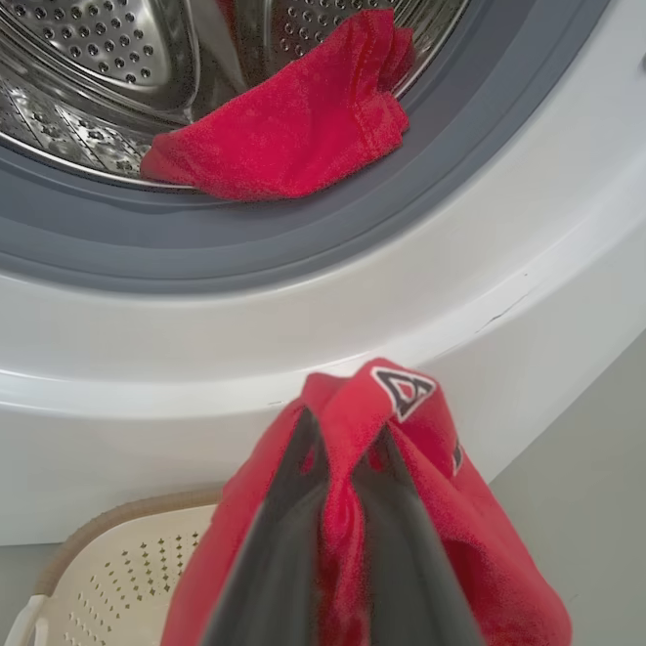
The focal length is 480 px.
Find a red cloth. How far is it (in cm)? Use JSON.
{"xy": [316, 121], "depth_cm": 22.2}
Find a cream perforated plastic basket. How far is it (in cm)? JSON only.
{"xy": [90, 642], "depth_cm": 33.9}
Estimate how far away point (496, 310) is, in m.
0.25
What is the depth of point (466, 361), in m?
0.27
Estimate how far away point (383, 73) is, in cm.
21.3
